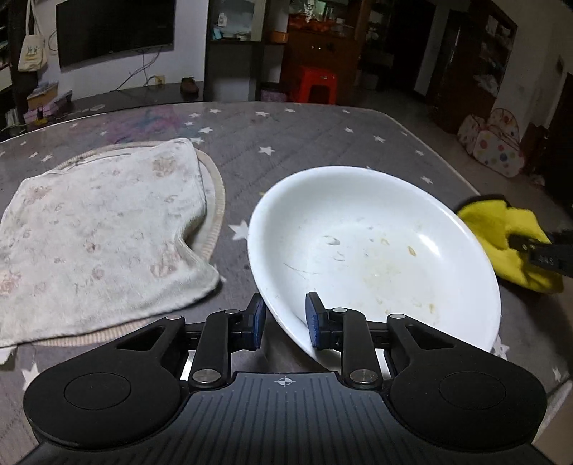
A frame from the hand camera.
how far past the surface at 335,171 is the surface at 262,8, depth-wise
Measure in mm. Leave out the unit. 1027
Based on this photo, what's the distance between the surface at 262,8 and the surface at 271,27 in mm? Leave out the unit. 335
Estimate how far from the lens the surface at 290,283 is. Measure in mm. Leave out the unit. 189
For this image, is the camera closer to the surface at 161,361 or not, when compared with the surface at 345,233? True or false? true
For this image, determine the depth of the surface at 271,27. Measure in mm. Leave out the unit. 1603
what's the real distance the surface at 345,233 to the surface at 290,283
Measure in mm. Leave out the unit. 85
